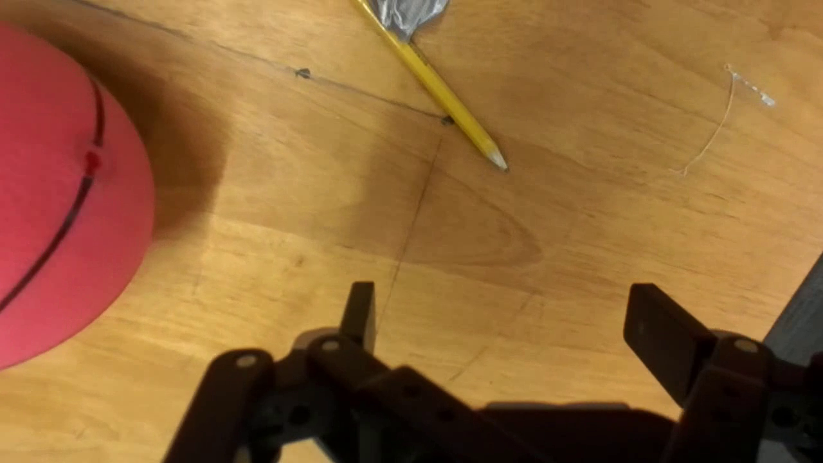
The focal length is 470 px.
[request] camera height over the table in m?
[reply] 0.220m
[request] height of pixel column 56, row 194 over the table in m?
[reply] 0.085m
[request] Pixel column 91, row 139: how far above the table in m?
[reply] 0.068m
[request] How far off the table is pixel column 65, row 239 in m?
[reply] 0.087m
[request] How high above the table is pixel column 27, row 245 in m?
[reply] 0.095m
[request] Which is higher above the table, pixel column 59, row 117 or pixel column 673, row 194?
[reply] pixel column 59, row 117
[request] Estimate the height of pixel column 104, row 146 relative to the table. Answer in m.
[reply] 0.065m
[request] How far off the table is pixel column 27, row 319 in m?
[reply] 0.094m
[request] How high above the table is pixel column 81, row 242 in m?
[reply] 0.083m
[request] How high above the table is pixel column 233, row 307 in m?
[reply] 0.000m
